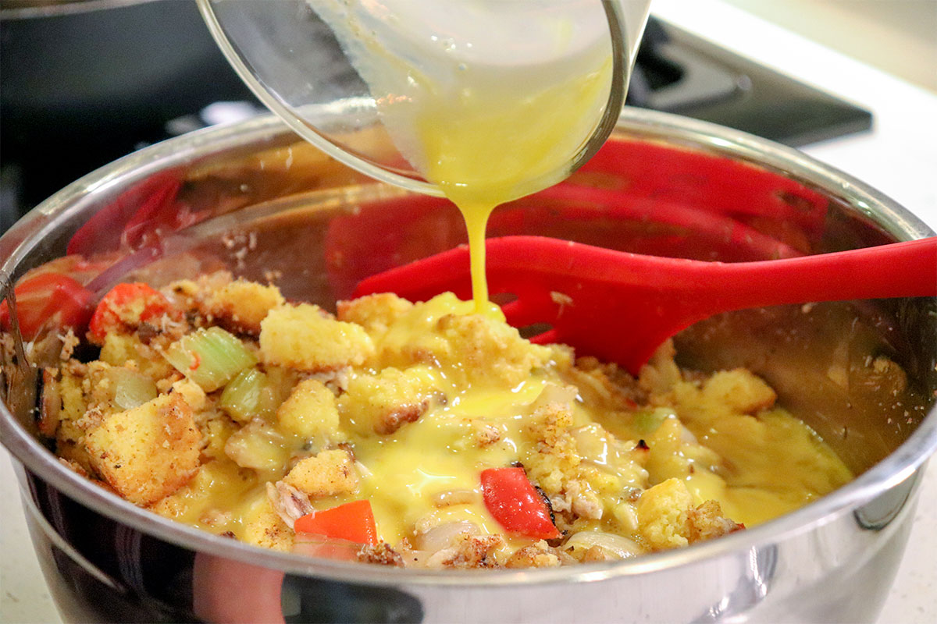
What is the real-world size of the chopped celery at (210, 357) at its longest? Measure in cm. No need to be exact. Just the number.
2

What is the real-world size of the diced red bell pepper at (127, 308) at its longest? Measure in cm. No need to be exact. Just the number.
2

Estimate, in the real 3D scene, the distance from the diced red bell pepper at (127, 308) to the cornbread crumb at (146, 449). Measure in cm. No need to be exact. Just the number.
6

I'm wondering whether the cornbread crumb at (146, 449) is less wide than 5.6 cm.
Yes

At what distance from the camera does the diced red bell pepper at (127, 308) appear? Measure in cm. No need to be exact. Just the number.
35

